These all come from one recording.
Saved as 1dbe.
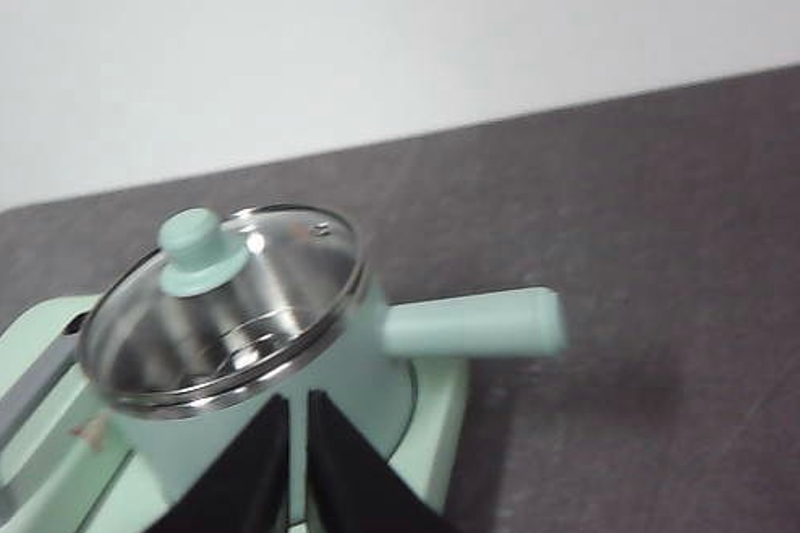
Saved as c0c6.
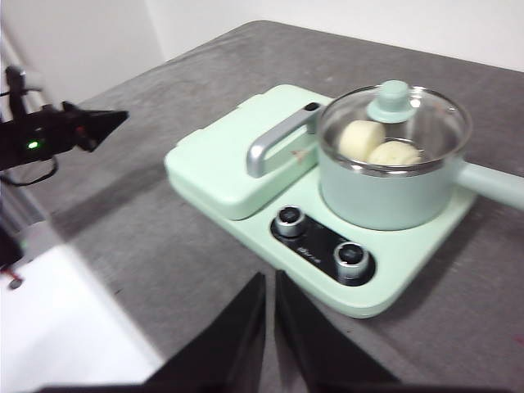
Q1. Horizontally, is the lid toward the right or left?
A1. right

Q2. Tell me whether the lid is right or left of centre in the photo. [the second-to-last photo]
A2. left

